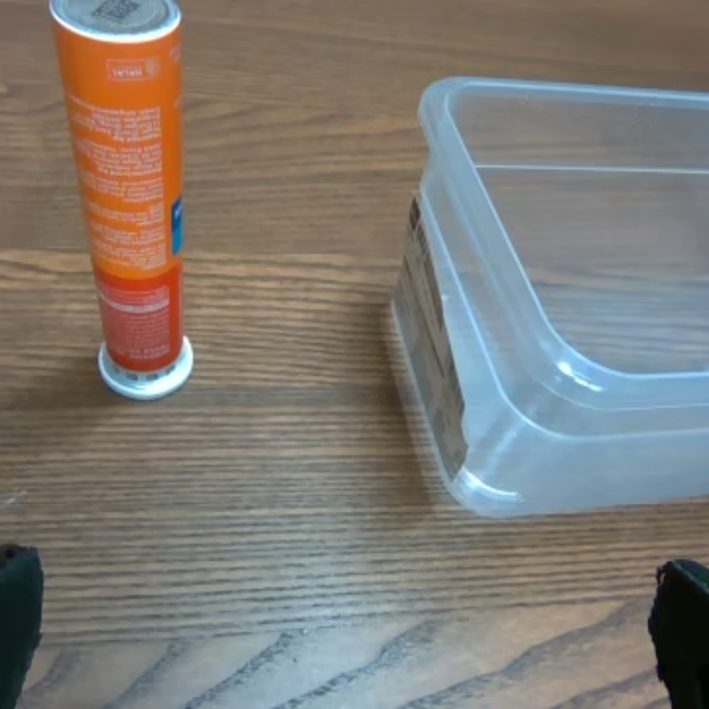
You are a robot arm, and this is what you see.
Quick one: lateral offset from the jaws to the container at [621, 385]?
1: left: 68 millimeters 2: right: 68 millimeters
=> 2: right: 68 millimeters
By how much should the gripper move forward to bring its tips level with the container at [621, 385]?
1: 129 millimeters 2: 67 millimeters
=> 2: 67 millimeters
